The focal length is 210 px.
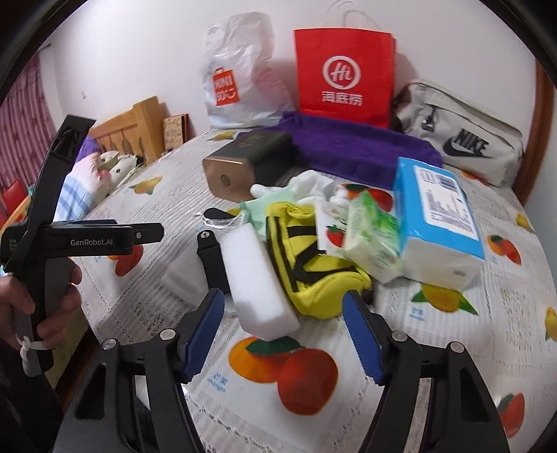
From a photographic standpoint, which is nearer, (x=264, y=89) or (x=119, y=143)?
(x=264, y=89)

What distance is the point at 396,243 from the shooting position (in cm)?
17.5

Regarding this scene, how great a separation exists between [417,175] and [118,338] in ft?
1.20

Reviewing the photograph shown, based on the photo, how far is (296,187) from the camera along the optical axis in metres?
0.22

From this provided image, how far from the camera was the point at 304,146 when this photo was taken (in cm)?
31.5

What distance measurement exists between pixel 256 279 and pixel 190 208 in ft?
0.65

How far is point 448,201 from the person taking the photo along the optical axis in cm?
17.2

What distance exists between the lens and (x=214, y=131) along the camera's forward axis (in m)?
0.54

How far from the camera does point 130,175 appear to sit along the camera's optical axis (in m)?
0.93

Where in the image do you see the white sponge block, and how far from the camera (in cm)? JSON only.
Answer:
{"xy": [259, 275], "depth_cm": 13.6}

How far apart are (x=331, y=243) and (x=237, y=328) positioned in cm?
10.4

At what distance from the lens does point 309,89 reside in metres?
0.43

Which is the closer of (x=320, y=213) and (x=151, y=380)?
(x=151, y=380)

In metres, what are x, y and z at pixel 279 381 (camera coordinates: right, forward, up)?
(-0.002, 0.130, -0.104)

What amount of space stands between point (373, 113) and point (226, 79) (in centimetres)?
35.5

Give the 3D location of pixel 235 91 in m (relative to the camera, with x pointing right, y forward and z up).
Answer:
(-0.115, 0.420, 0.349)

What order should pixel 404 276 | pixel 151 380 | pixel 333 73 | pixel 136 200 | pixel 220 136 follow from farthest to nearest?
pixel 220 136 > pixel 333 73 > pixel 136 200 > pixel 404 276 > pixel 151 380

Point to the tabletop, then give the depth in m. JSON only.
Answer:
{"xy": [444, 328], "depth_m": 0.138}

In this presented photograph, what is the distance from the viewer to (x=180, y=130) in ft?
2.53
